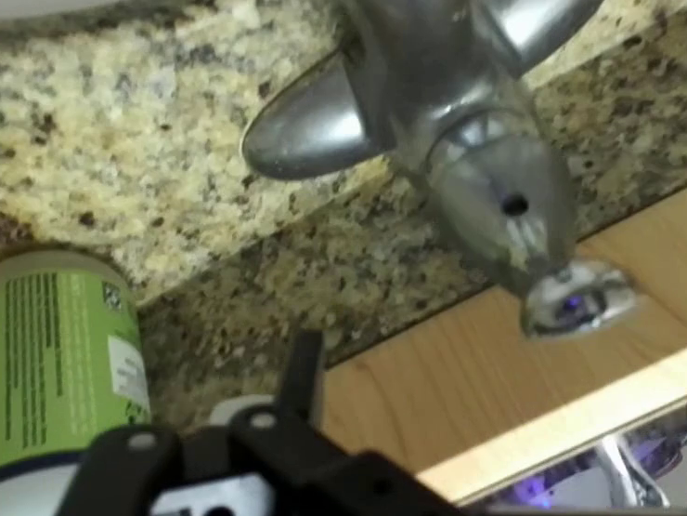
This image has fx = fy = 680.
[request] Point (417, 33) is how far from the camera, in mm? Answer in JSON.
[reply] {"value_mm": 173}
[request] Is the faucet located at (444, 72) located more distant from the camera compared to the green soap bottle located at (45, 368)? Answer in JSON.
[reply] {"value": false}
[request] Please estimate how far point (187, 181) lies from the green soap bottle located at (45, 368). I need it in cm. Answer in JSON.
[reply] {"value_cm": 8.9}
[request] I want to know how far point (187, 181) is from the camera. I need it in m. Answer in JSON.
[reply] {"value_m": 0.282}
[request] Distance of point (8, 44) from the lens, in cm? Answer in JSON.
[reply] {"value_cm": 22.5}
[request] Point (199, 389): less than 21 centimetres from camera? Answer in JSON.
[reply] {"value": false}
